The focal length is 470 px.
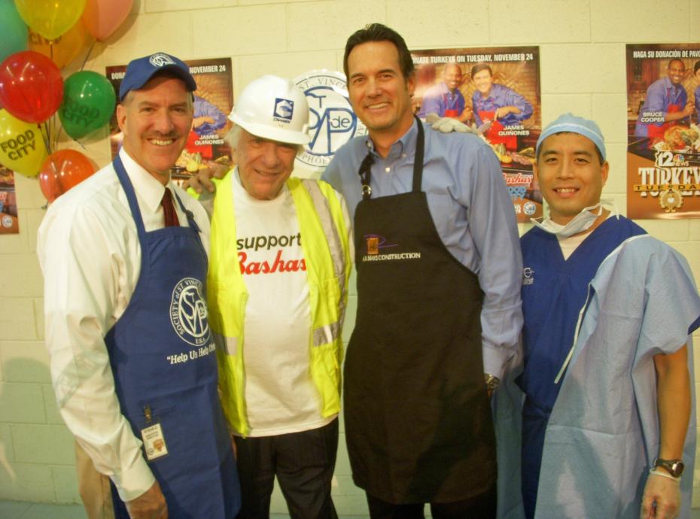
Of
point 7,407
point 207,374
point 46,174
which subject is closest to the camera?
point 207,374

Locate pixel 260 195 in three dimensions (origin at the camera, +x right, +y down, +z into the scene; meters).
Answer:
(-0.28, -0.20, 1.47)

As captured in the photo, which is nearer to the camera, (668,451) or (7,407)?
(668,451)

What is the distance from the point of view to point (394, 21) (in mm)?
2316

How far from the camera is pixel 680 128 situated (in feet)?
7.69

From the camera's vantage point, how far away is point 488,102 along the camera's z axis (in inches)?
92.0

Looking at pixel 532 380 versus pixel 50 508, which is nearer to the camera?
pixel 532 380

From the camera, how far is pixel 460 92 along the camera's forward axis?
233cm

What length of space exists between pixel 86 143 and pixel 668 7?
3018 mm

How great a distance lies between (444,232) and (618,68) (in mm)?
1626

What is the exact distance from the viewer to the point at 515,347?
1.43 metres

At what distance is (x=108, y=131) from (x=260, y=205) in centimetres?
150

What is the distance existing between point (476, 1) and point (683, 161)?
1300 millimetres

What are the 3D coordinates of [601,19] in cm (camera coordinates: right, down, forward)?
(123, -117, 231)

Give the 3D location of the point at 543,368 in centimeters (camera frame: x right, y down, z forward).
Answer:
(57, 32, 138)

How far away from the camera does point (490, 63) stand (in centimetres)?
231

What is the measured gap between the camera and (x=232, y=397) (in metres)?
1.45

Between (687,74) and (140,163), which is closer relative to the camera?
(140,163)

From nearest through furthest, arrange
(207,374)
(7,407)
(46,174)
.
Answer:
(207,374)
(46,174)
(7,407)

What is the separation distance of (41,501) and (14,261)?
1.37m

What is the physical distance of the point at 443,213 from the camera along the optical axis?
1421 mm

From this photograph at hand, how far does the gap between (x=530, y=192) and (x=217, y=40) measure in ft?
5.76

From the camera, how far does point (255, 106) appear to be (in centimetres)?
142
